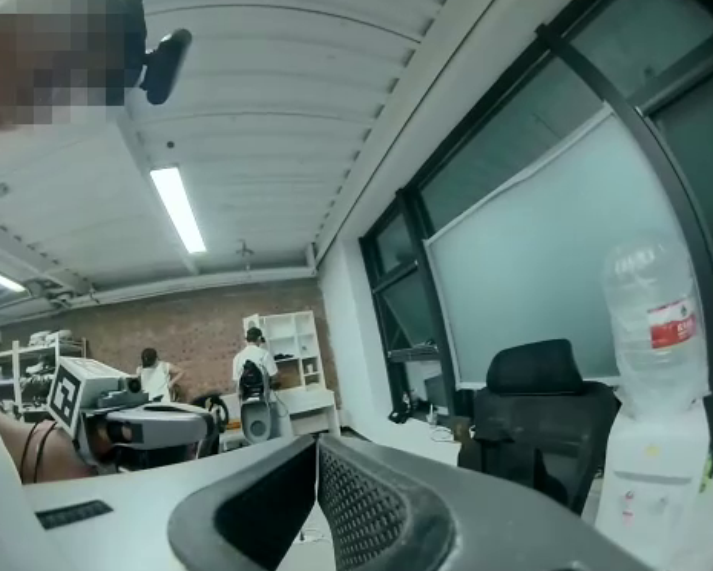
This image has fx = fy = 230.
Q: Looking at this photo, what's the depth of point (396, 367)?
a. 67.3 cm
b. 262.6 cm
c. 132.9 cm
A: b
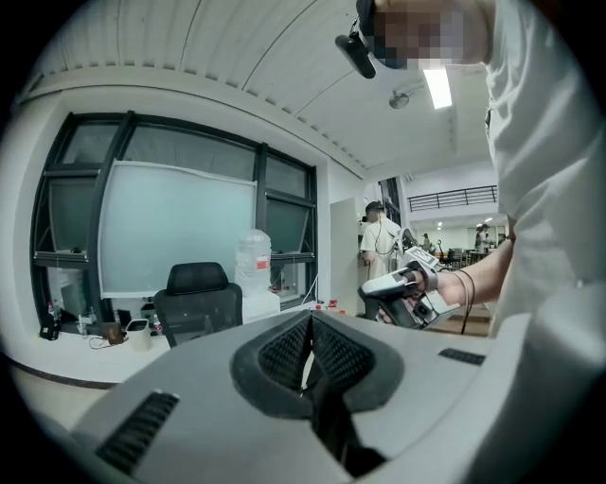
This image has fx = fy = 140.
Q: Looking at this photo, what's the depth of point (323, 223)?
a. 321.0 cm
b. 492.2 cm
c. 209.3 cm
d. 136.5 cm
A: c
